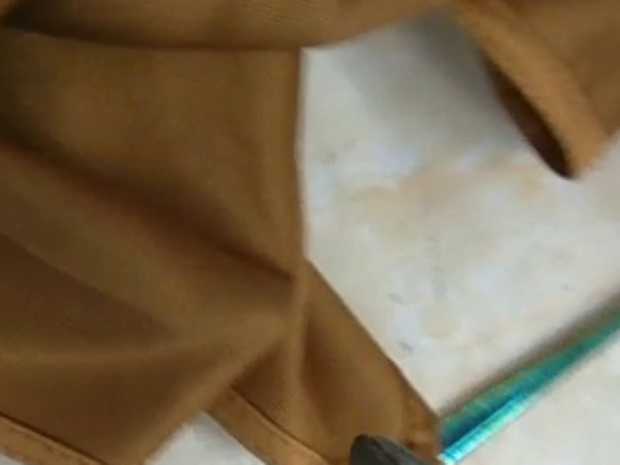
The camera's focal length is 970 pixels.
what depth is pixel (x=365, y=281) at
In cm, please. approximately 22.3 centimetres
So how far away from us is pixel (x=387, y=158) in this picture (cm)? approximately 22.4 centimetres
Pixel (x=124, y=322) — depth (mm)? approximately 170 millimetres
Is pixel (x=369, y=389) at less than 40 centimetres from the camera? yep
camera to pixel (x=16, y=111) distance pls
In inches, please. approximately 6.4 inches
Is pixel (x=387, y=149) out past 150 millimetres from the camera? yep
